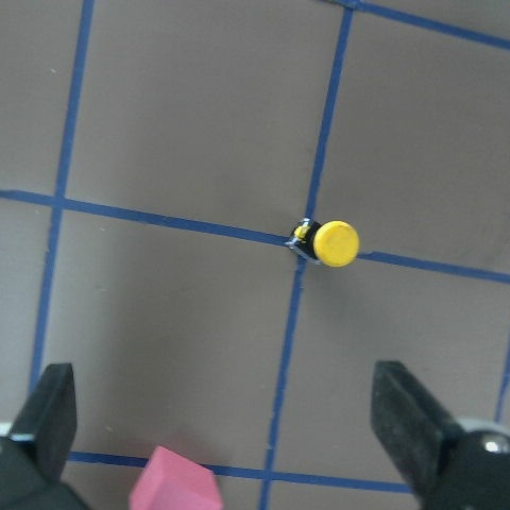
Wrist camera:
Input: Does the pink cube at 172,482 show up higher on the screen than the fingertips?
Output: no
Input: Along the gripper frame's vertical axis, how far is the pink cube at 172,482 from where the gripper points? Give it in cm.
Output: 20.8 centimeters down
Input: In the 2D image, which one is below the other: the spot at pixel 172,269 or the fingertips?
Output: the fingertips
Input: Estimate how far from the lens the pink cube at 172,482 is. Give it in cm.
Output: ~42.3 centimeters
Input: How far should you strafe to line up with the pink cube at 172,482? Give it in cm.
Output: 2.9 centimeters left
